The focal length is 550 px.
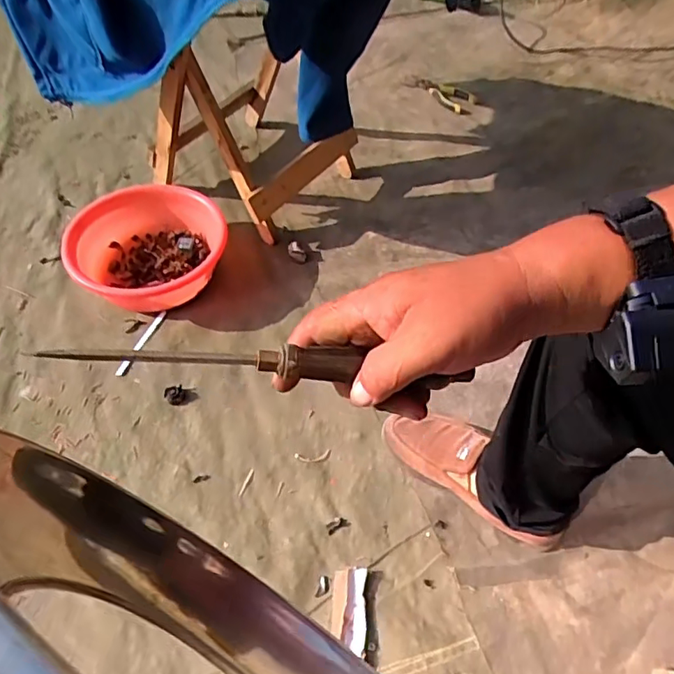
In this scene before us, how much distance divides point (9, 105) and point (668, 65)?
154.2cm

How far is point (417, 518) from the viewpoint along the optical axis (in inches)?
27.93

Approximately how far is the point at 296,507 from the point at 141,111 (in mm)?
1033

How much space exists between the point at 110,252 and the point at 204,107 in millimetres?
302

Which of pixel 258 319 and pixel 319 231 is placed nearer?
pixel 258 319

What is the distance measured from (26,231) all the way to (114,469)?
0.537 m

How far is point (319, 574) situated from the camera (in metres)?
0.687

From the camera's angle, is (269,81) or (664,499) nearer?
(664,499)

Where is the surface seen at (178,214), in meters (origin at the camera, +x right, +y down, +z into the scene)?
(-0.284, -0.219, 0.981)

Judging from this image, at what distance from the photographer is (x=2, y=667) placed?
9.4 centimetres

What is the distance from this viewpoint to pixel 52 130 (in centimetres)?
119.1

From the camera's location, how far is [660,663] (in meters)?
0.626

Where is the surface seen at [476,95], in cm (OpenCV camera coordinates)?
(33.2, -57.2, 130.2)

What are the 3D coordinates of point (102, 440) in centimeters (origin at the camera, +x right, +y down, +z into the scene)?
(-33.2, 14.7, 77.8)

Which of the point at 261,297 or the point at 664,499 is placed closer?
the point at 664,499

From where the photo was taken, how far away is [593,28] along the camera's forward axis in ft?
4.649

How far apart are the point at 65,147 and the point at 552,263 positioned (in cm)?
117.3

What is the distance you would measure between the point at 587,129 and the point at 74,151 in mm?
1108

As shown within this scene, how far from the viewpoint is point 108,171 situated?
1130mm

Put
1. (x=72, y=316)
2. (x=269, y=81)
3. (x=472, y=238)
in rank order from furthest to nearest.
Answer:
1. (x=269, y=81)
2. (x=472, y=238)
3. (x=72, y=316)

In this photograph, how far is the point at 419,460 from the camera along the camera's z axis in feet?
2.427

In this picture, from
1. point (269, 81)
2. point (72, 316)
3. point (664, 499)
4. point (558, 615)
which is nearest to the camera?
point (558, 615)

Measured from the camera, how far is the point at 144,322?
0.906m
